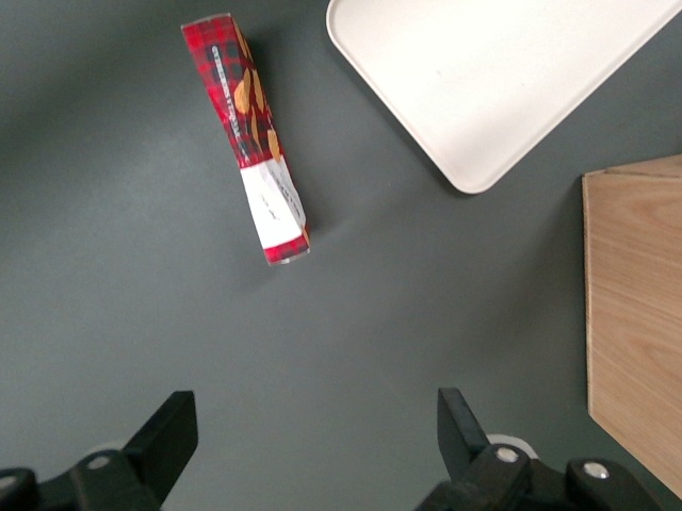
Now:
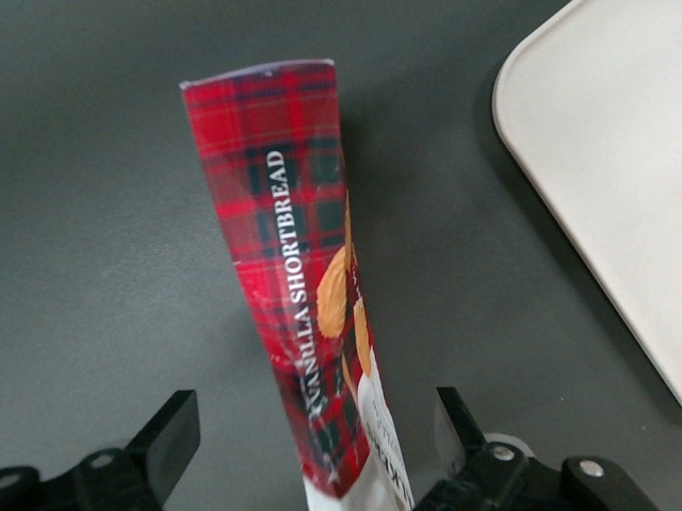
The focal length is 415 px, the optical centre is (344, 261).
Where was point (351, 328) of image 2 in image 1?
[253, 116]
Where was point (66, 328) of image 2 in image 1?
[135, 157]
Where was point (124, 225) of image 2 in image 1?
[156, 102]
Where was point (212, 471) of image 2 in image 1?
[214, 228]
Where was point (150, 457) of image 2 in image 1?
on the gripper
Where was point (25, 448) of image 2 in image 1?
[123, 221]
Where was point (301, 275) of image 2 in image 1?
[227, 88]
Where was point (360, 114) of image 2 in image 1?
[262, 36]
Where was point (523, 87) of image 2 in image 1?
[341, 14]
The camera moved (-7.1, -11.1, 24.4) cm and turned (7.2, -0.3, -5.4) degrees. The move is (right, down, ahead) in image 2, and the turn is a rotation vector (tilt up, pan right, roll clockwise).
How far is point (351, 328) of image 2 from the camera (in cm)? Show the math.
Same point in image 1: (253, 116)
Lens distortion: small
Without the rotation = (253, 116) rotated by (-7.2, 0.3, 5.4) degrees = (270, 165)
Disparity in y = 165 - 328 = -163 px
Pixels from centre = 165 - 261 = -96 px
Depth = (focal length * move down - pixels from centre * move ahead) / disparity = (415 * (-11.1) - (-96) * 24.4) / (-163) = (-4606.5 - (-2342.4)) / (-163) = -2264.1 / (-163) = 13.9 cm
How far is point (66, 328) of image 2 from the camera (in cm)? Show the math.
Same point in image 1: (135, 157)
Lens distortion: small
Without the rotation = (135, 157) rotated by (-7.2, 0.3, 5.4) degrees = (151, 193)
Disparity in y = 193 - 328 = -135 px
Pixels from centre = 193 - 261 = -68 px
Depth = (focal length * move down - pixels from centre * move ahead) / disparity = (415 * (-11.1) - (-68) * 24.4) / (-135) = (-4606.5 - (-1659.2)) / (-135) = -2947.3 / (-135) = 21.8 cm
